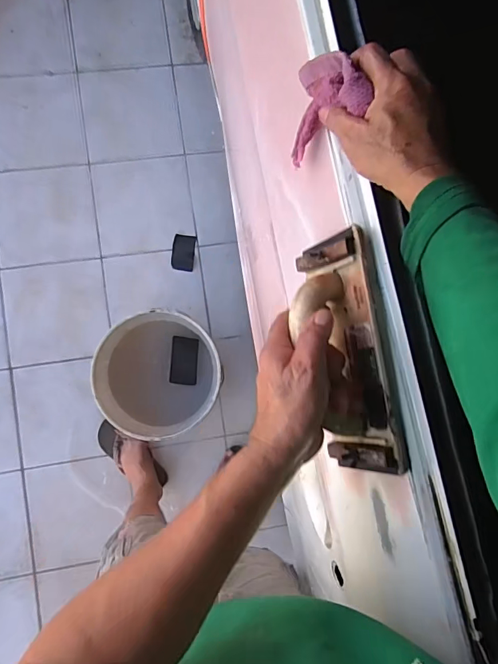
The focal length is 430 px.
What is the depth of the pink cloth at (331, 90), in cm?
41.0
